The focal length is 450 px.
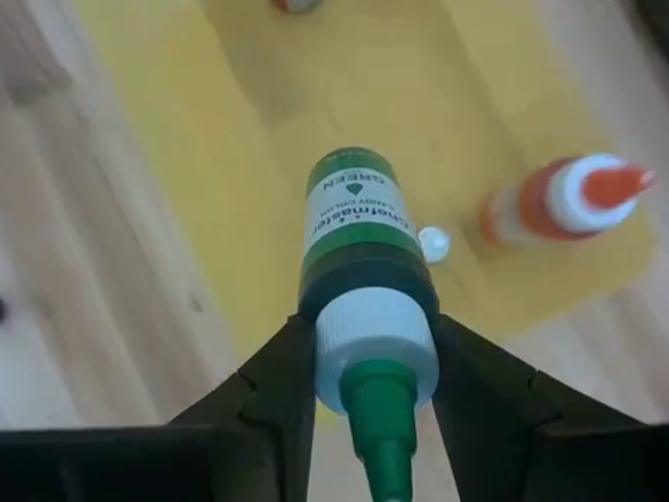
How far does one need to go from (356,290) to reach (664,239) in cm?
24.5

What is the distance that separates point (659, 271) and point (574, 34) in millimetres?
145

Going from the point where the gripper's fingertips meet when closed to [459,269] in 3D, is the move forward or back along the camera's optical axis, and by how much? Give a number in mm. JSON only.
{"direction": "forward", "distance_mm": 151}

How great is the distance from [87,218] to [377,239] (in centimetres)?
23.0

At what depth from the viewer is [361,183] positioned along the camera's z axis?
0.429 ft

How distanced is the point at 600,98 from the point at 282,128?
0.186 metres

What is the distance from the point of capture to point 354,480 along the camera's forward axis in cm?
25.8

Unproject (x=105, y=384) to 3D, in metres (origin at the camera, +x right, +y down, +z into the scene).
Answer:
(-0.138, 0.080, 0.267)

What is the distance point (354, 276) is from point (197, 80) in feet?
0.727

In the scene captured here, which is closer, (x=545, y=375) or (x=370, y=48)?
(x=545, y=375)

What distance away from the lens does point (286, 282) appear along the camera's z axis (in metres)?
0.265

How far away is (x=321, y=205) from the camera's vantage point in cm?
12.9

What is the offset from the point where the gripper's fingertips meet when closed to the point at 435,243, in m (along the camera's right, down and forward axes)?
(0.041, -0.023, 0.114)

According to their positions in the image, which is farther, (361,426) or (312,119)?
(312,119)

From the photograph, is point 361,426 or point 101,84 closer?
point 361,426

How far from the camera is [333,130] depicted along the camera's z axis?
26.7 cm

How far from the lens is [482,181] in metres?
0.262

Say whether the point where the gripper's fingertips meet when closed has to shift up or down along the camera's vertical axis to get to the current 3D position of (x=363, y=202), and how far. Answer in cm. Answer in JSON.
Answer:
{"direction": "up", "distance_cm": 3.2}

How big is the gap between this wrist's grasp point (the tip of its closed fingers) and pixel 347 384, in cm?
2.5

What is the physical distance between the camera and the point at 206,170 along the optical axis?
0.269 metres

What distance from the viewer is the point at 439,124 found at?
0.264 meters

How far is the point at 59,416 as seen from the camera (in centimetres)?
26.7

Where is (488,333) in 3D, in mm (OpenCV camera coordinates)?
(88, 47, 259)

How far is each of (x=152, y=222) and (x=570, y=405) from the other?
25.4 centimetres

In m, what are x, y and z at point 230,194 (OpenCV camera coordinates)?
(-0.062, -0.034, 0.268)
